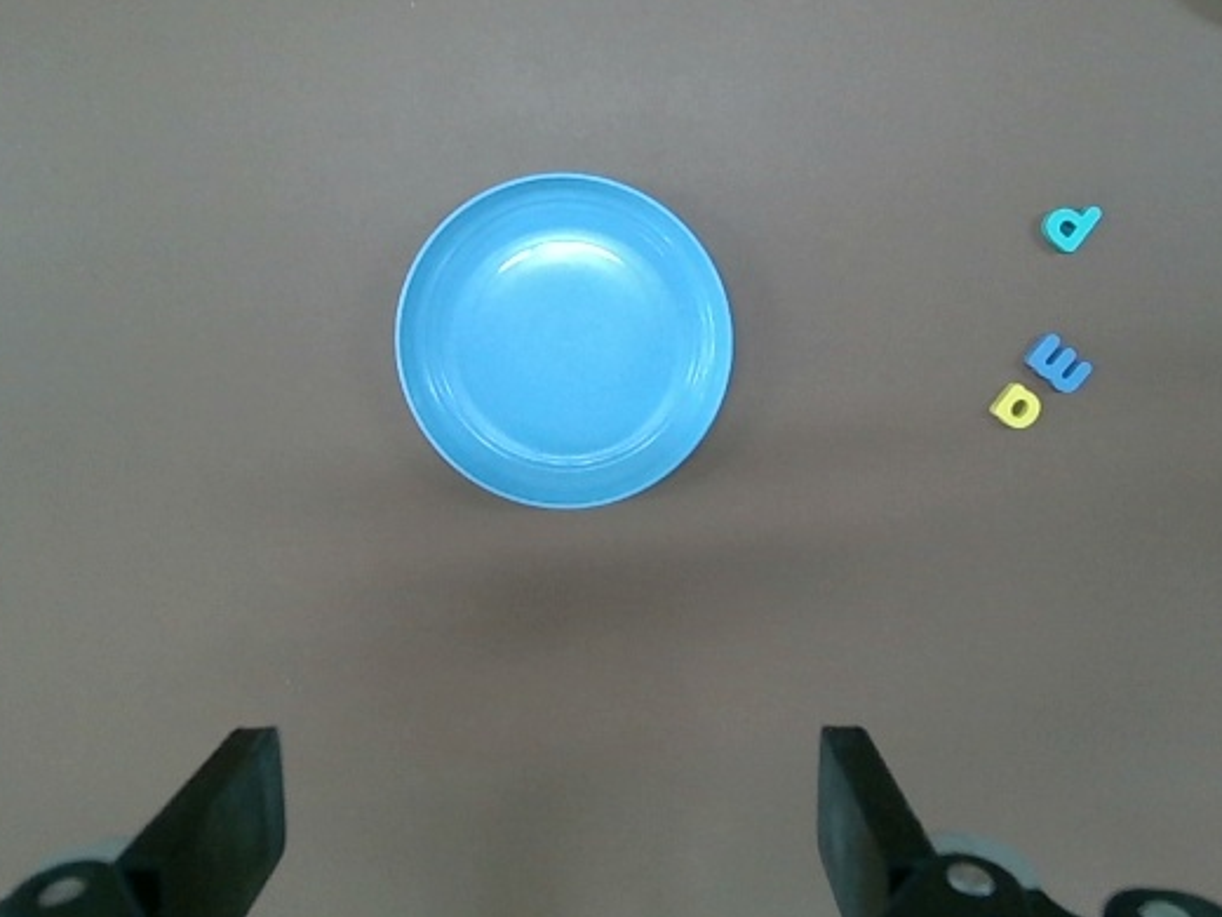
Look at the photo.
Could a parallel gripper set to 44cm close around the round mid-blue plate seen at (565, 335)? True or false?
True.

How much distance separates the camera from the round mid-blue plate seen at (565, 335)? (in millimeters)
552mm.

